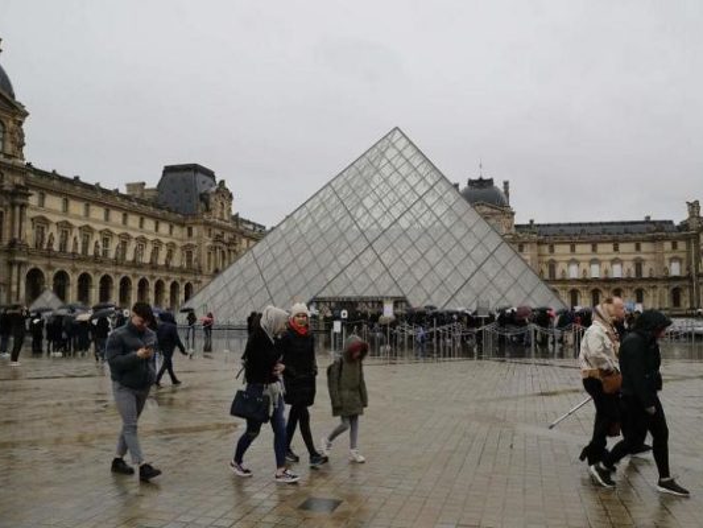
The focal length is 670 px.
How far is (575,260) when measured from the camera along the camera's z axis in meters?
77.6

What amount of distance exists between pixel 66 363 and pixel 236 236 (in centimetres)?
5341

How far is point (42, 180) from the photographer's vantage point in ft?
150

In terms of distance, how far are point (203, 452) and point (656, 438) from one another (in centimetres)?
355

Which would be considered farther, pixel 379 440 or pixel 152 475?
pixel 379 440

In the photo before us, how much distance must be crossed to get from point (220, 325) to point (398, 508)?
19.9m

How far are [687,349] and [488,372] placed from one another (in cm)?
1129

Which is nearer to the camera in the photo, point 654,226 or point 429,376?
point 429,376

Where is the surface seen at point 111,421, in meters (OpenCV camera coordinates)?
(-2.55, 1.67, 7.05)

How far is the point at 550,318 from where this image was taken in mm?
20565

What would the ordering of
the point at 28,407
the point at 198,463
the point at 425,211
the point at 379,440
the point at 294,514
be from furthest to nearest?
the point at 425,211, the point at 28,407, the point at 379,440, the point at 198,463, the point at 294,514

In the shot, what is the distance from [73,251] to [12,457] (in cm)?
4622

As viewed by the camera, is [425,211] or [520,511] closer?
[520,511]

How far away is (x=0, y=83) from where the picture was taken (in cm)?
4035

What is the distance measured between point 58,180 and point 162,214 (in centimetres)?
1255

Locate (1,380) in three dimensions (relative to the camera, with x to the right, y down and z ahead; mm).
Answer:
(-5741, 1917, 10903)

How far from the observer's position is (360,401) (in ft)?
18.1

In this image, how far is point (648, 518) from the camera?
400cm

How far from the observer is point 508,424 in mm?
7037

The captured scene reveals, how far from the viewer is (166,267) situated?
5845 cm

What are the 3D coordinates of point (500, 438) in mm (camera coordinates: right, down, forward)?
(1392, 1633, 6265)

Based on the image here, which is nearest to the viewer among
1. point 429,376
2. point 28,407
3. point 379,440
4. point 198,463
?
point 198,463

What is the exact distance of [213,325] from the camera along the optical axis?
2299cm
